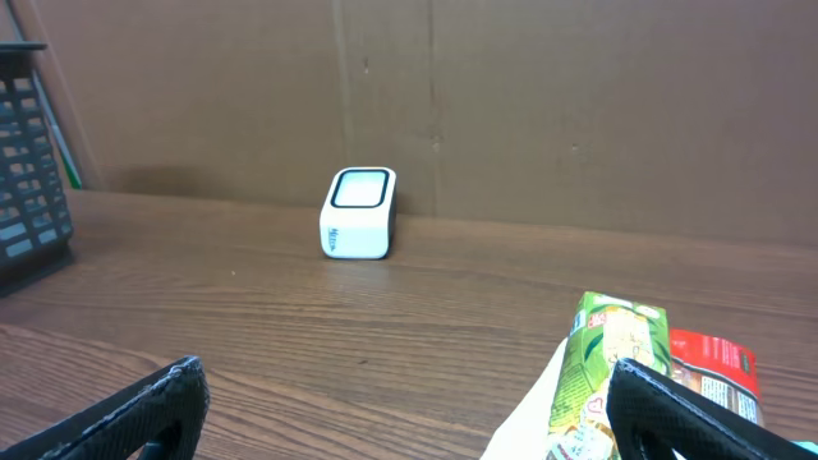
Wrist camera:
sensor-to-green packet at (620, 326) distance: 259 mm
L/R of the green packet at (620, 326) w.r.t. gripper: right
